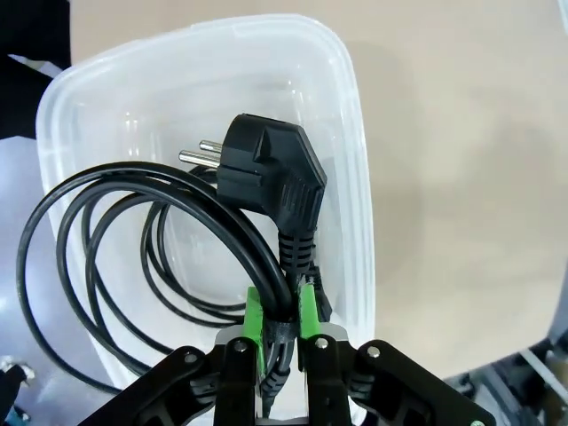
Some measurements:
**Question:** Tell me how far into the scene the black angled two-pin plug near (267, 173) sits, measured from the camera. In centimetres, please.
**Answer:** approx. 11.5 centimetres

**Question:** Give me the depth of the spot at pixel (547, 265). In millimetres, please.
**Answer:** approx. 338 millimetres

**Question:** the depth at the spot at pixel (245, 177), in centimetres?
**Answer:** approx. 11.7 centimetres

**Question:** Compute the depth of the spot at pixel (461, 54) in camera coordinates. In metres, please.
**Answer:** approx. 0.264 metres

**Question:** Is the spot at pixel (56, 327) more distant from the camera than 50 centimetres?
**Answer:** yes

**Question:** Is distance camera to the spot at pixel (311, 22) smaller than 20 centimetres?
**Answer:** yes

